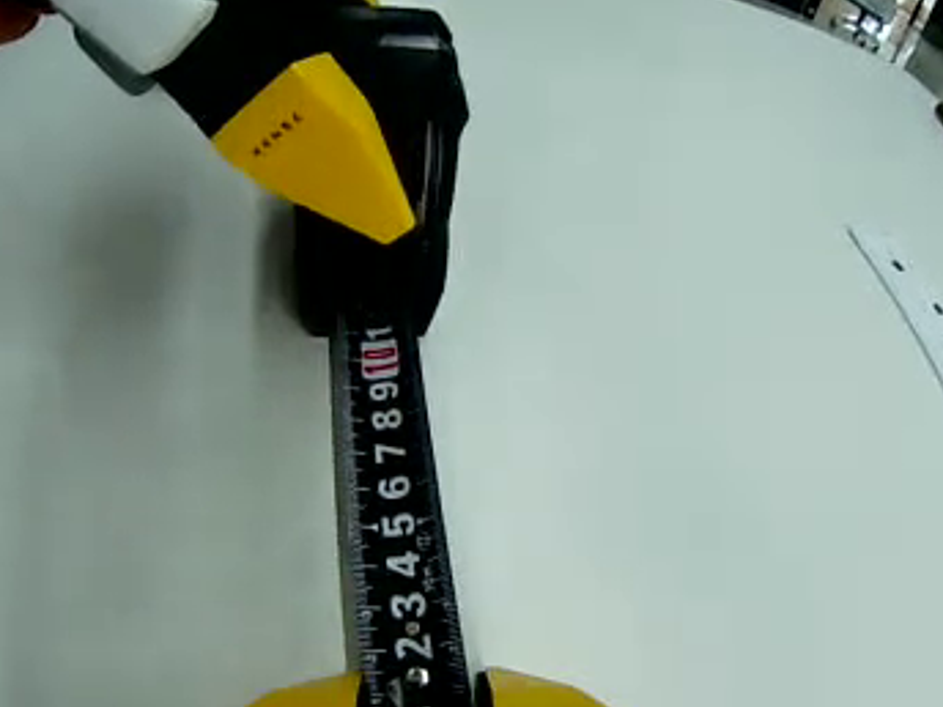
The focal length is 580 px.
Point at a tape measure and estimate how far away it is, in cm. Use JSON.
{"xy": [385, 475], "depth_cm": 13.8}
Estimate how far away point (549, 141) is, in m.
0.250
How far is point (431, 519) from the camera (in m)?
0.131
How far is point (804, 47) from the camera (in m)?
0.450
